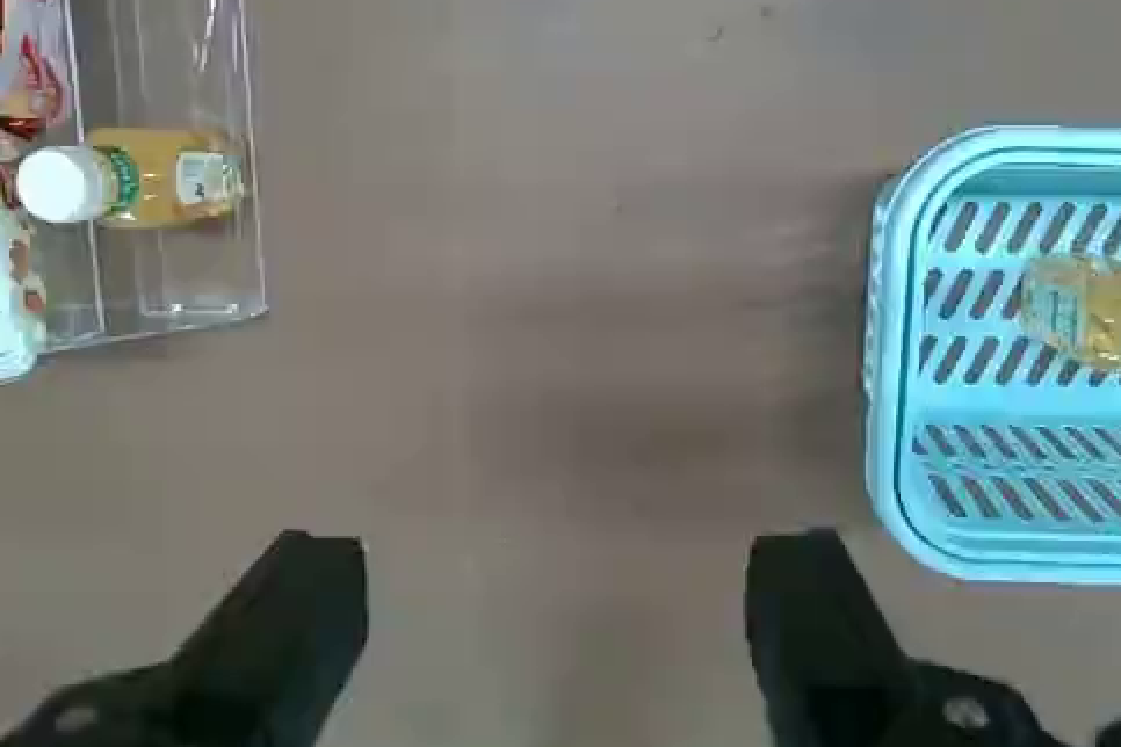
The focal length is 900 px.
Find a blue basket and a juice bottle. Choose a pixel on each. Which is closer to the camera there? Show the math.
Blue basket: pixel (1022, 465), depth ≈ 55.7 cm
Juice bottle: pixel (135, 177), depth ≈ 50.6 cm
Comparison: 50.6 < 55.7
Closer to the camera: juice bottle
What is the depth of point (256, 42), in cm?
60.6
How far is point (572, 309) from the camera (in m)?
0.632
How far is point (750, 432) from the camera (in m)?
0.644
